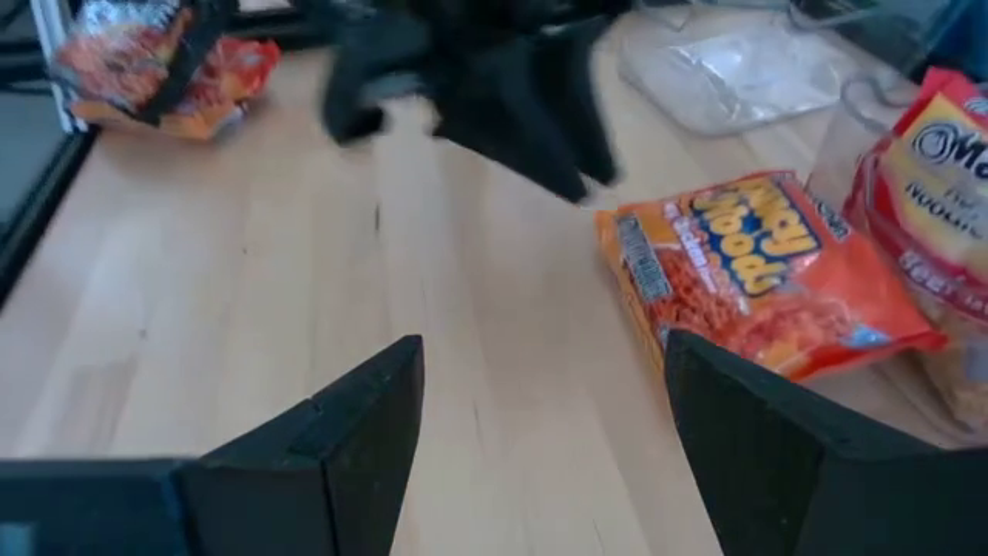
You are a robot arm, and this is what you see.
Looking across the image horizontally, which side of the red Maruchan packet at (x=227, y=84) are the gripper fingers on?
right
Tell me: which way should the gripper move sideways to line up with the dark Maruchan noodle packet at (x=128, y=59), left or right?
left
